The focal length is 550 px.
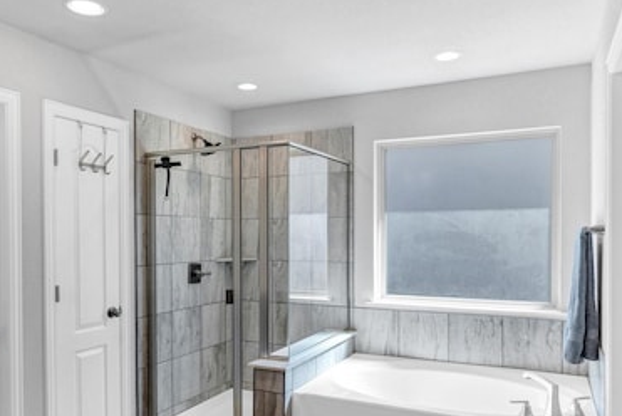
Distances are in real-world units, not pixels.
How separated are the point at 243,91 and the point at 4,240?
192 centimetres

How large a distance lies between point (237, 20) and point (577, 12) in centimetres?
154

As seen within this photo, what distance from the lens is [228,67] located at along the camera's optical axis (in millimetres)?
3307

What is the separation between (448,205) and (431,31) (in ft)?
4.35

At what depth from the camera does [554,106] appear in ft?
11.3

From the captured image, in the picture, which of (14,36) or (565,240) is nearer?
(14,36)

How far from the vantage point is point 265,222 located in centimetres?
312

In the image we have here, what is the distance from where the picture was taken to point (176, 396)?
3356 millimetres

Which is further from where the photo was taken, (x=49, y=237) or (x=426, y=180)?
(x=426, y=180)

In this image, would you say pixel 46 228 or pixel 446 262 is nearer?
pixel 46 228

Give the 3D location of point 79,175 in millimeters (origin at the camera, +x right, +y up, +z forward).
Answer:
(-1250, 173, 2900)

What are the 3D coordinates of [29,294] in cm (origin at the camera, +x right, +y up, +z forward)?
(-137, -42, 256)

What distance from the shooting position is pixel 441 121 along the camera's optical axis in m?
3.72

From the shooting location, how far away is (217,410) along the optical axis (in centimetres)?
327

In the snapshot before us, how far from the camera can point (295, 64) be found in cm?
328

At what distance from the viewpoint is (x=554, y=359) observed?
10.8ft

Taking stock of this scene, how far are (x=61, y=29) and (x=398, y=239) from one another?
7.99ft

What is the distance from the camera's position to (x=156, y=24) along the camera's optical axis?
104 inches

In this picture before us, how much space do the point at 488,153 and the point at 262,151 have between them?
1520mm

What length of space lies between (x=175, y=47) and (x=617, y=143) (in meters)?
2.13

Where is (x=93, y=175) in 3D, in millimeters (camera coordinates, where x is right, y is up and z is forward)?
(-1210, 178, 2986)
